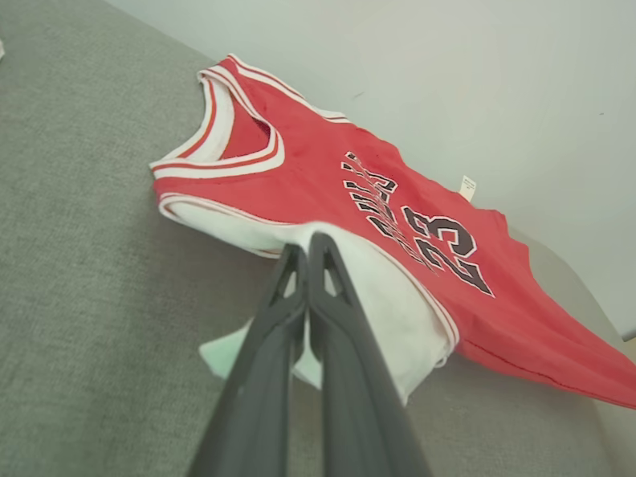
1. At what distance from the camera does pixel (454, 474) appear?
~22.9 cm.
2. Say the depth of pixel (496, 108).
~63.6 cm.
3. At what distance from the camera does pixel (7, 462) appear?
~12.0 cm.
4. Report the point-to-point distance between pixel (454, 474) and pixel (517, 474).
~6.7 cm.
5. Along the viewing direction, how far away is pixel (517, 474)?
~26.1 cm.
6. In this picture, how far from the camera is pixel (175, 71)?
~31.2 cm.
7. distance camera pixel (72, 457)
~13.1 cm.
